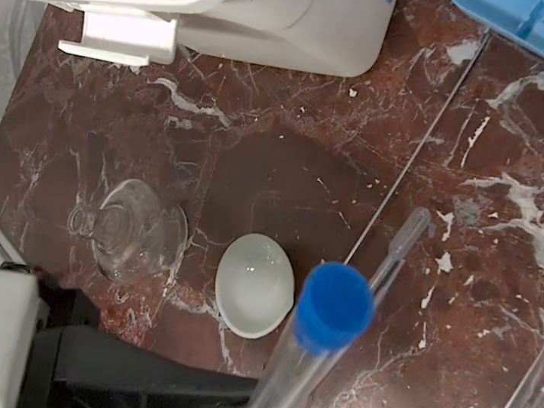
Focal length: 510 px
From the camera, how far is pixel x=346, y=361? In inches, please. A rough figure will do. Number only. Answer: 13
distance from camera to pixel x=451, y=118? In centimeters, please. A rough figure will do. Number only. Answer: 32
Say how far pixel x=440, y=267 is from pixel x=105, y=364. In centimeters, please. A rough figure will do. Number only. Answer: 20
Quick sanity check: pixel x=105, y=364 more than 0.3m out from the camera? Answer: no
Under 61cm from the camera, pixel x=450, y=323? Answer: yes
